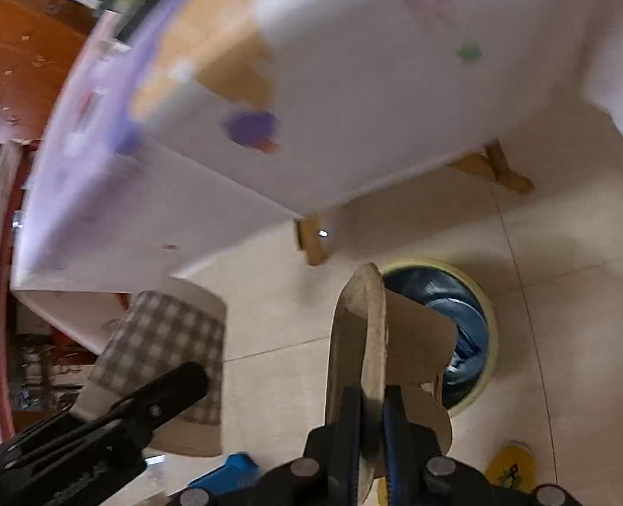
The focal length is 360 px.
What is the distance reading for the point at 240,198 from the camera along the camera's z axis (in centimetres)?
25.3

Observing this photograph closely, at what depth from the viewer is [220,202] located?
0.833 feet

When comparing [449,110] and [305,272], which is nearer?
[449,110]

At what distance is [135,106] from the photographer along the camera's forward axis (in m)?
0.171

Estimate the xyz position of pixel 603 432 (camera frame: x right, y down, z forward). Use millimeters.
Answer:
(546, 328, 443)

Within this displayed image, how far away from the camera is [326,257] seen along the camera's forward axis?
86.8 cm

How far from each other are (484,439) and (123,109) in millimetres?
749

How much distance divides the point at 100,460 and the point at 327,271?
2.569ft

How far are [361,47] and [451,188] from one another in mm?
657

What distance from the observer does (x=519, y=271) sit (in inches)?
24.22

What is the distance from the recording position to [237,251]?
1.046 meters

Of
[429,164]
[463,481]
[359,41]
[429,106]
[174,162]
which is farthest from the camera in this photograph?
[429,164]

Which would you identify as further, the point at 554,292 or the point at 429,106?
the point at 554,292

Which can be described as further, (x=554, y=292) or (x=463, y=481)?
(x=554, y=292)

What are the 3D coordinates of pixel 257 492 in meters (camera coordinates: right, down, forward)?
(-0.013, 0.048, 0.061)

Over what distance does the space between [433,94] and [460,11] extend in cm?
5.7

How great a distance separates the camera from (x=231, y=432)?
36.60 inches

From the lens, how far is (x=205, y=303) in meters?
0.175

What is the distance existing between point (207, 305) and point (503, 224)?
2.143 feet

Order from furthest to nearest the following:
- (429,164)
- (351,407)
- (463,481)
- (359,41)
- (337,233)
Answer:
(337,233) → (429,164) → (359,41) → (351,407) → (463,481)

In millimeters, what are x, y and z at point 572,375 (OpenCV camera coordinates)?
(487, 219, 510)

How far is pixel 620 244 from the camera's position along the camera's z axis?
0.505 meters

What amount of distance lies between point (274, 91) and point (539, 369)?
0.662 metres
